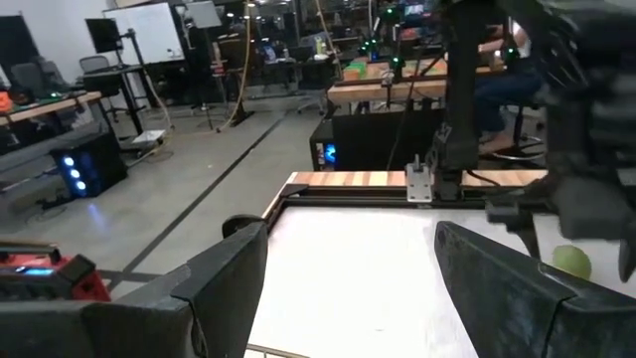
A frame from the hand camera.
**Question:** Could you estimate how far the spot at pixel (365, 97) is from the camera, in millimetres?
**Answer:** 1941 millimetres

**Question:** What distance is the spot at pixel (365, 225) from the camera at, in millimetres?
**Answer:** 659 millimetres

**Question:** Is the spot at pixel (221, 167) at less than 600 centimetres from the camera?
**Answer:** Yes

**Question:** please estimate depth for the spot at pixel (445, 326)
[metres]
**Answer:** 0.427 metres

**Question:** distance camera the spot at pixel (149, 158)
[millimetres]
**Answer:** 3902 millimetres

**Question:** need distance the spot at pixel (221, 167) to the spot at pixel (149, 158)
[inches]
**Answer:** 46.0 inches

